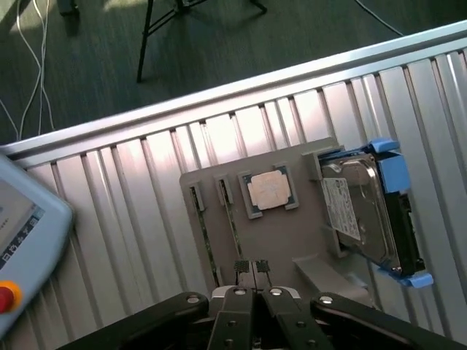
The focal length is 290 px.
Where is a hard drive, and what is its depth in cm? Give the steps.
Location: (365, 184)
Opposite edges: (358, 149), (383, 269)
Span in pixels = √((383 - 358)² + (269 - 149)²) = 123 px
Real span ≈ 10.6 cm
Depth = focal length · real span / span in pixels = 290 · 10.6 / 123 = 25.0 cm
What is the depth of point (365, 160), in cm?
23.4
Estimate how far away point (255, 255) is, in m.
0.363
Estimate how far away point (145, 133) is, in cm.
37.0
